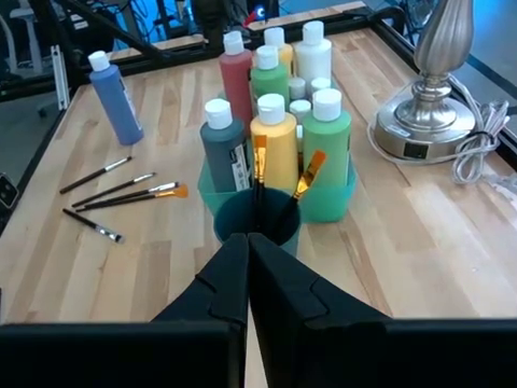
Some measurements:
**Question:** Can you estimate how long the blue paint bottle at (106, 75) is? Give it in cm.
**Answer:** 16.5 centimeters

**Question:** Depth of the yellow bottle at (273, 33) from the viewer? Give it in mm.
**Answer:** 478 millimeters

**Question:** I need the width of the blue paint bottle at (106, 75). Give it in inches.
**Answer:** 1.8 inches

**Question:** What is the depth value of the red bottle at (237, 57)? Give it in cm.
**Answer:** 50.1 centimeters

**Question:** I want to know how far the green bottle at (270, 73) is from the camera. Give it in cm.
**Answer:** 44.7 centimeters

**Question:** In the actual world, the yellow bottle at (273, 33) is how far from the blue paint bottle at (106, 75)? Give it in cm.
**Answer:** 26.8 centimeters

